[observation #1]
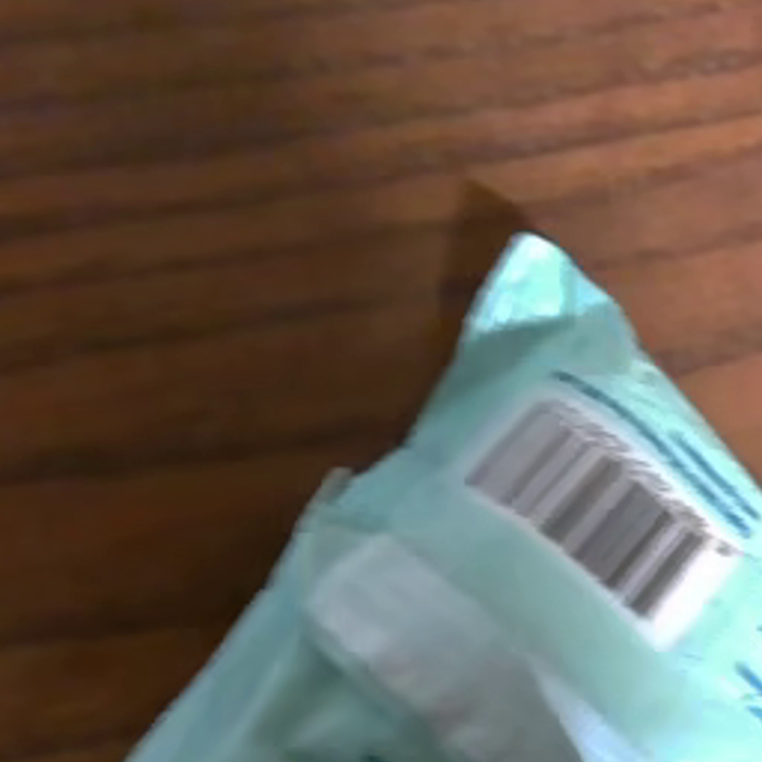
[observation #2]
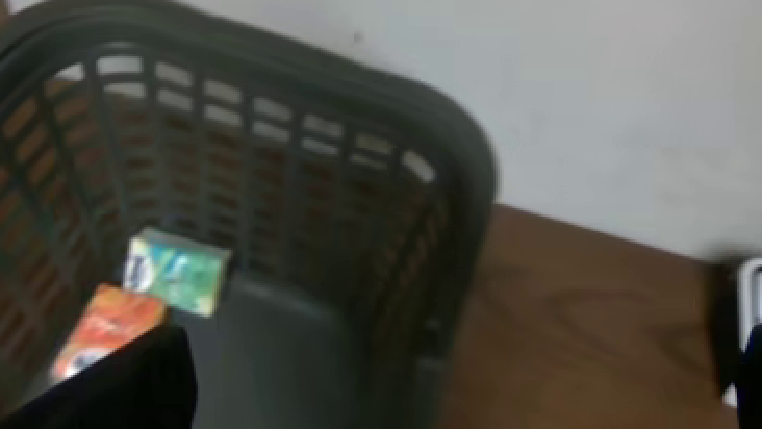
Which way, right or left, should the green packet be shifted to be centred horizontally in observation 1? Left.
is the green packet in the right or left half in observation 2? Left.
